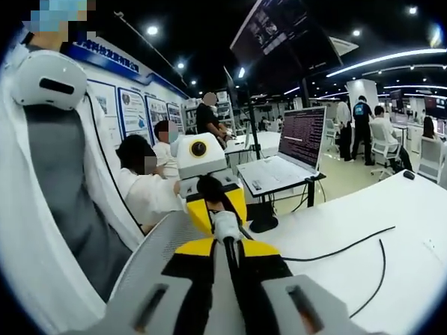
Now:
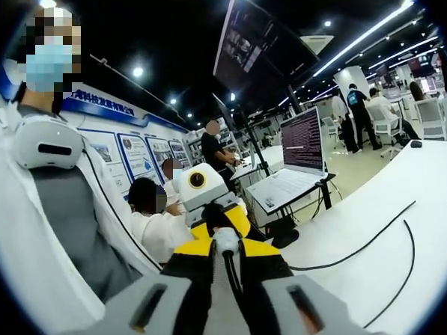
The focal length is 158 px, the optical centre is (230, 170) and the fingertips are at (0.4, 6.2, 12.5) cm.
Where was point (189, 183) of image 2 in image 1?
[189, 151]
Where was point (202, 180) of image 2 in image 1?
[204, 150]
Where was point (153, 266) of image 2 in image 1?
[134, 227]
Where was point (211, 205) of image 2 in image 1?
[207, 178]
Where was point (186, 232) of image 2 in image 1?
[175, 198]
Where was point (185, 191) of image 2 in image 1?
[183, 158]
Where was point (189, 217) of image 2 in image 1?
[181, 185]
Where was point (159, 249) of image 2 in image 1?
[142, 209]
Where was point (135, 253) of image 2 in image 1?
[116, 213]
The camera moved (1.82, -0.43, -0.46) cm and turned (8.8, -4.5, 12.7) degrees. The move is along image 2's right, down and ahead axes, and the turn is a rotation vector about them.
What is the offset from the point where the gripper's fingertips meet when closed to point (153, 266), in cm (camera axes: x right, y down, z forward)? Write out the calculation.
Match in image 1: (134, 227)
Lens distortion: too large to triangulate
Depth by eye ≈ 25.0 cm
Right of the camera ≈ -15.5 cm
Down from the camera ≈ 19.6 cm
From the fingertips = (right, down, depth) - fingertips = (-15.5, 19.6, 25.0) - (0.4, 6.2, 12.5) = (-15.9, 13.4, 12.5) cm
If I closed now, would that point be between the fingertips? no
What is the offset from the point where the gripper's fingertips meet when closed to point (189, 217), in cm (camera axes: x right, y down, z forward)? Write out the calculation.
Match in image 1: (181, 185)
Lens distortion: too large to triangulate
Depth by eye ≈ 22.6 cm
Right of the camera ≈ -6.2 cm
Down from the camera ≈ 7.1 cm
From the fingertips = (right, down, depth) - fingertips = (-6.2, 7.1, 22.6) - (0.4, 6.2, 12.5) = (-6.6, 0.9, 10.1) cm
If I closed now, would that point be between the fingertips? no
